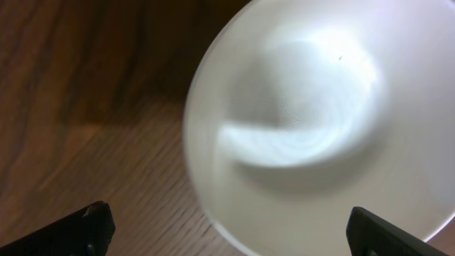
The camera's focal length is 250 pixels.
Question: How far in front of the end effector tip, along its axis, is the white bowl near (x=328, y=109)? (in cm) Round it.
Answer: 6

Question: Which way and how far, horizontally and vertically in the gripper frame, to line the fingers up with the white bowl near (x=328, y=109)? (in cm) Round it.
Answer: right by 6 / up by 3

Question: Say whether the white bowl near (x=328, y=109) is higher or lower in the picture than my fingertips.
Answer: higher

